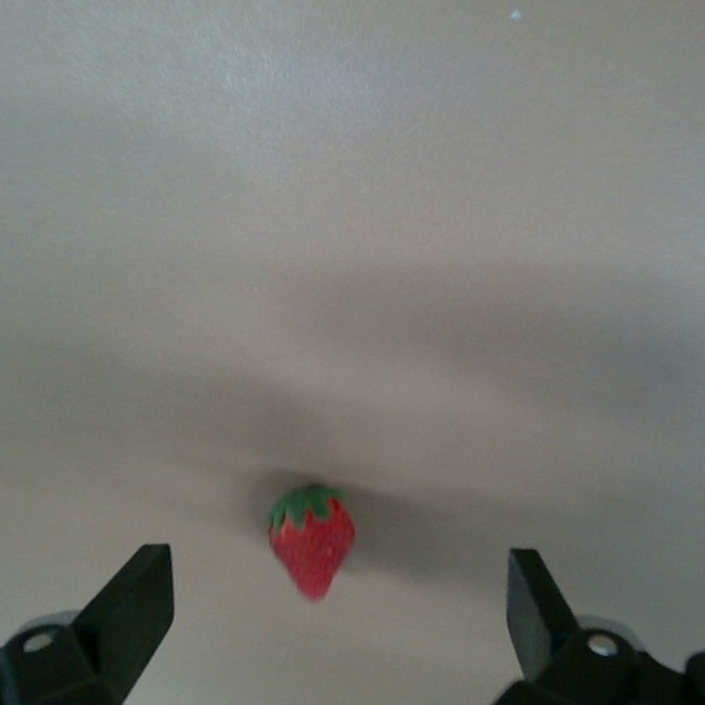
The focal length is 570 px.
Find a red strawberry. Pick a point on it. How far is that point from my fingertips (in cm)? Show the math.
Where the fingertips would meet: at (345, 560), depth ≈ 16.4 cm
Red strawberry: at (309, 520), depth ≈ 20.1 cm
Ahead = object depth − fingertip depth = 20.1 − 16.4 = 3.7 cm
Right of the fingertips ≈ -1.5 cm
Down from the fingertips ≈ -0.1 cm
Total distance = √(ahead² + right² + down²) = √(3.7² + (-1.5)² + (-0.1)²) = 4.0 cm
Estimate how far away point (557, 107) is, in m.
0.18
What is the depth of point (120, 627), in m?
0.12
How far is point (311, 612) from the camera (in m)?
0.24
